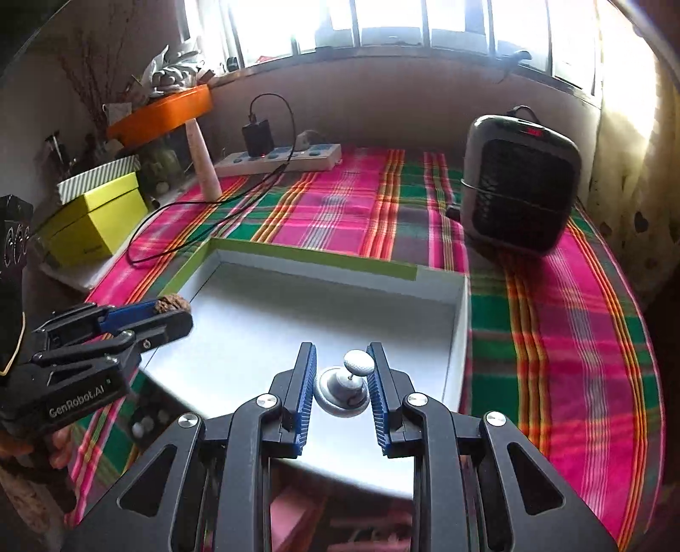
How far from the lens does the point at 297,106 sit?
47.5cm

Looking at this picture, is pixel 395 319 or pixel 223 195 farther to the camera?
pixel 223 195

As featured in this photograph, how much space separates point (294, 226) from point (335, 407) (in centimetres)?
23.1

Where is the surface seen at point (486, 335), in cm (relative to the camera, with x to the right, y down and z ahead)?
(11.3, 3.9, 17.5)

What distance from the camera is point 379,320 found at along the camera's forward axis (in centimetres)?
19.4

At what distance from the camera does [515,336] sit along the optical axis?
169 mm

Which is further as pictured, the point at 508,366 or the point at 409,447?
the point at 508,366

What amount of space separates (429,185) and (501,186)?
160mm

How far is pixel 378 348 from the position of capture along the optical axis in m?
0.115

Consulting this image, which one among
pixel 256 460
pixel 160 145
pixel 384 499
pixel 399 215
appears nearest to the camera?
pixel 256 460

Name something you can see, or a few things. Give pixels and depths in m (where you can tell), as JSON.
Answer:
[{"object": "yellow-green box", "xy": [96, 229]}, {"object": "walnut", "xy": [173, 305], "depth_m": 0.155}, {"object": "dark heater", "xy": [521, 180], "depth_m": 0.173}, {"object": "small white golf-ball-headed pin", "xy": [359, 363], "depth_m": 0.096}, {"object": "orange tray", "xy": [162, 112], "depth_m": 0.348}]

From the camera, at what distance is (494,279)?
0.209m

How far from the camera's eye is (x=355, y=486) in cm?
11.8

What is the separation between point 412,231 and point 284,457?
24.9cm

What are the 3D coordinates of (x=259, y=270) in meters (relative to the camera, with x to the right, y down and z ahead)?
(-0.077, -0.014, 0.246)

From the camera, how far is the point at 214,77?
1.391ft

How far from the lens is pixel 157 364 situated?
184 millimetres

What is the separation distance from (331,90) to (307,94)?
0.177 ft
